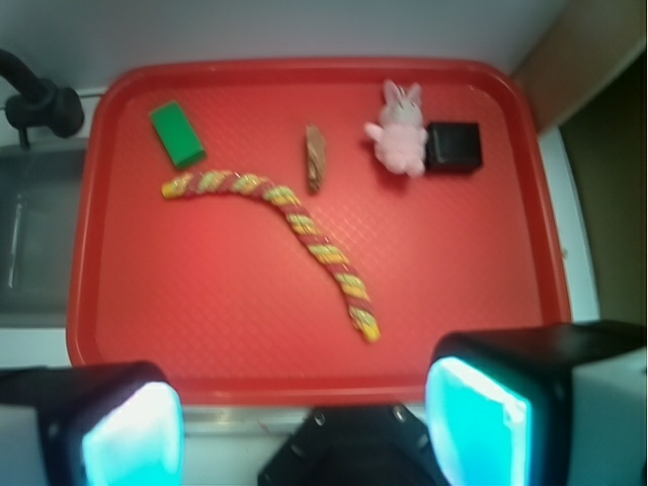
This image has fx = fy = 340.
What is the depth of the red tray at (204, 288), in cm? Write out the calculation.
Actual span ≈ 40.8 cm
Edges: (78, 231), (555, 231)
Apparent span = 555 − 78 = 477 px
Depth = focal length × actual span ÷ apparent span = 340 × 40.8 ÷ 477 = 29.1 cm
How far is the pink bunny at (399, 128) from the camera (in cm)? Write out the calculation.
Actual span ≈ 5.1 cm
Edges: (364, 126), (424, 130)
Apparent span = √((424 − 364)² + (130 − 126)²) = 60 px
Depth = focal length × actual span ÷ apparent span = 340 × 5.1 ÷ 60 = 28.9 cm
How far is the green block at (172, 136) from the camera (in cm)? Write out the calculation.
Actual span ≈ 2.8 cm
Edges: (163, 142), (191, 127)
Apparent span = √((191 − 163)² + (142 − 127)²) = 32 px
Depth = focal length × actual span ÷ apparent span = 340 × 2.8 ÷ 32 = 29.7 cm
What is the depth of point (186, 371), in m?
0.262
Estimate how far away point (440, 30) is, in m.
0.286
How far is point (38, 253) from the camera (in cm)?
28.8
